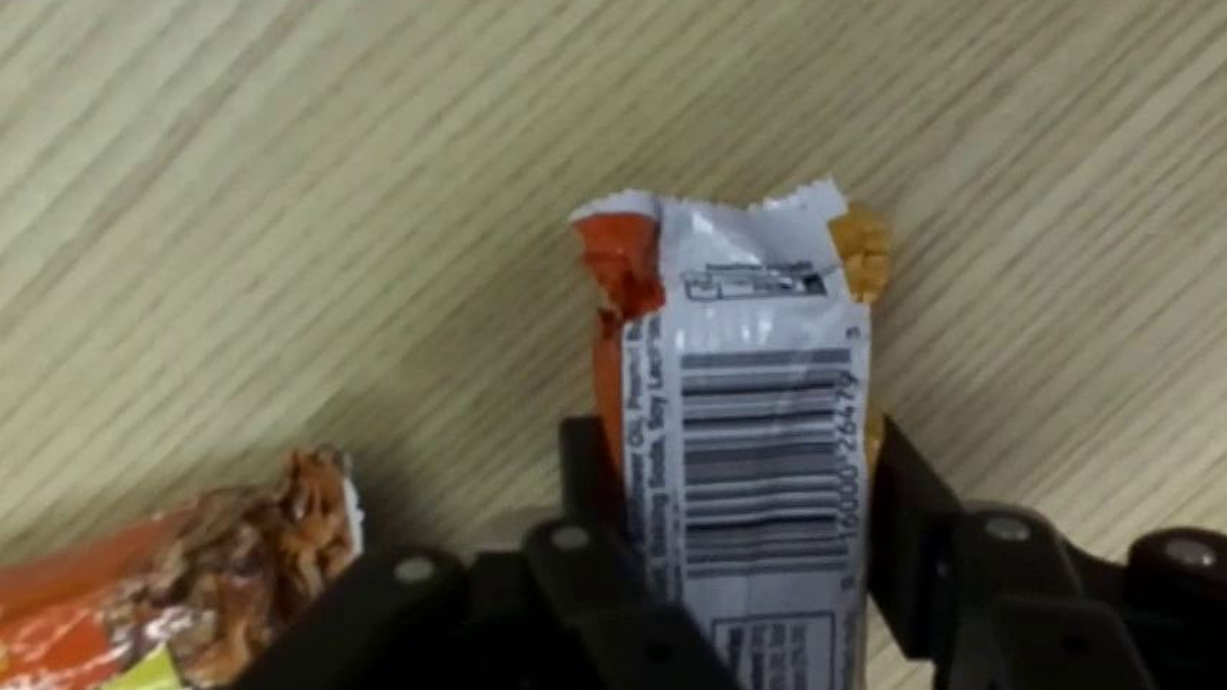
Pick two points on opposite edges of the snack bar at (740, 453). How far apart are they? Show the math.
Real span ~ 3.4 cm
Endpoints: (614, 460), (866, 447)
Span in pixels = sqrt((866 - 614)**2 + (460 - 447)**2) = 252 px
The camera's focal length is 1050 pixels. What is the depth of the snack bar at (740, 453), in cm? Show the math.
Distance = focal length * real span / span in pixels = 1050 * 3.4 / 252 = 14.2 cm
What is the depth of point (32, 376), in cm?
16.6
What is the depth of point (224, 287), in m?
0.17
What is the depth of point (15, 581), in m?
0.16
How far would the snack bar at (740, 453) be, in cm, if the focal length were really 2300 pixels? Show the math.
Distance = focal length * real span / span in pixels = 2300 * 3.4 / 252 = 31.0 cm
